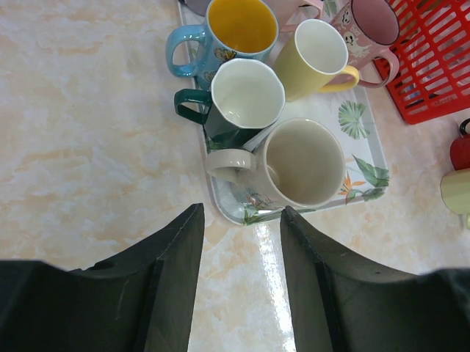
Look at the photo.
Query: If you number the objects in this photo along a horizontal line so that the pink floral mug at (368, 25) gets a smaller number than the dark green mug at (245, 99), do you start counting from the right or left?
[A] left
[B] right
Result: B
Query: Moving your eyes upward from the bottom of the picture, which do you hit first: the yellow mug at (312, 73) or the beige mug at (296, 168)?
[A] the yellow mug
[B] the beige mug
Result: B
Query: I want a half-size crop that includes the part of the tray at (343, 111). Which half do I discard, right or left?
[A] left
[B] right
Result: A
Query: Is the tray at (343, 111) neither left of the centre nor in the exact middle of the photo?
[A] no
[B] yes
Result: B
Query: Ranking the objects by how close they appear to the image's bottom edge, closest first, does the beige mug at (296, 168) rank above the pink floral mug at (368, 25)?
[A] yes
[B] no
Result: A
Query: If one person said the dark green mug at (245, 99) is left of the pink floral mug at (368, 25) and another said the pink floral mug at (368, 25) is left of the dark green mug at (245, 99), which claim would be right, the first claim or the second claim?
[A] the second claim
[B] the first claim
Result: B
